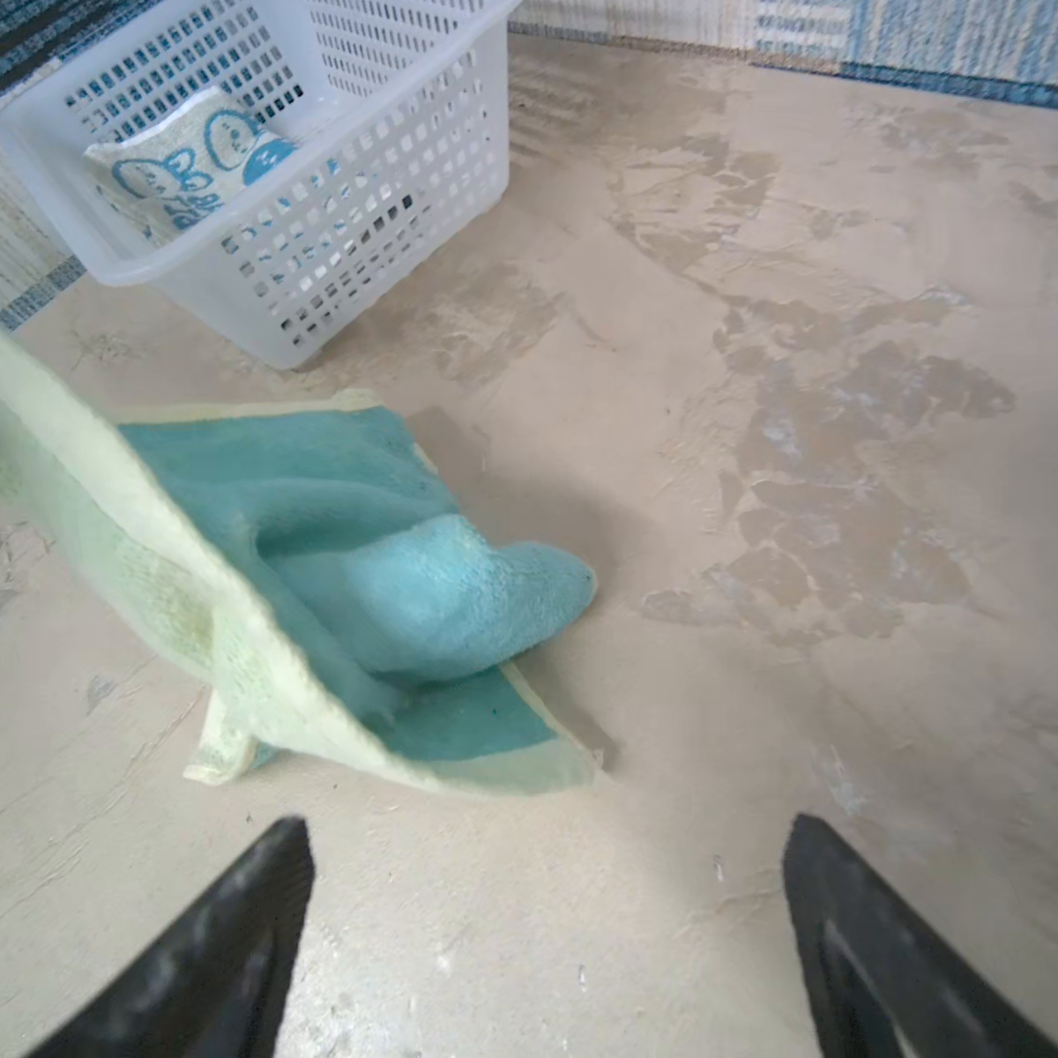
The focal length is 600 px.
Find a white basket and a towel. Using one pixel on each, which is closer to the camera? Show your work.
White basket: at (372, 170), depth ~ 31.0 cm
Towel: at (166, 178), depth ~ 46.9 cm
Depths: 31.0 < 46.9
Closer: white basket
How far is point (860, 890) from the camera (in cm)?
7.7
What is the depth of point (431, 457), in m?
0.308
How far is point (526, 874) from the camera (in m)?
0.205
